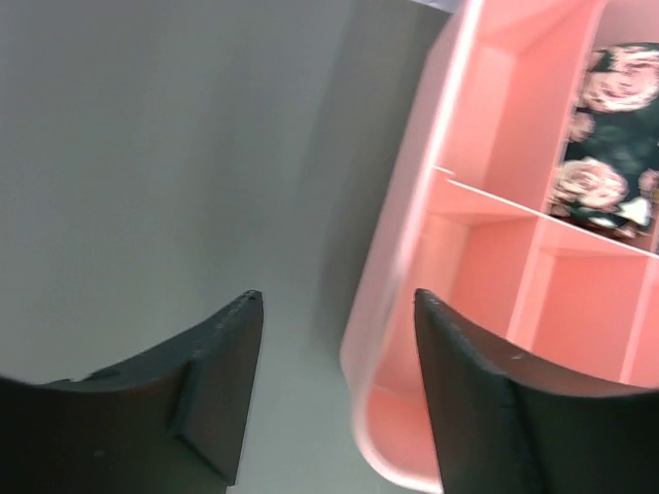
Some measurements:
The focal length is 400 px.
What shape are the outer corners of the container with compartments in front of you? The container's visible outer corner is rounded.
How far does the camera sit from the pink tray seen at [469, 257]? 0.229m
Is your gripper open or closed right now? My gripper is open, with a gap between its two fingers.
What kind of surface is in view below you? A plain grey surface
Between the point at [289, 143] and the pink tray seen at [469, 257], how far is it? 0.121m
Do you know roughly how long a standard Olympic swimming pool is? A standard Olympic swimming pool is 50 metres long.
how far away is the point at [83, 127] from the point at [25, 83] 0.035m
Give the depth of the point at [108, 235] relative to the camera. 0.211m
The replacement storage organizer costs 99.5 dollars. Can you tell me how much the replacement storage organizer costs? The replacement storage organizer costs 99.5 dollars.
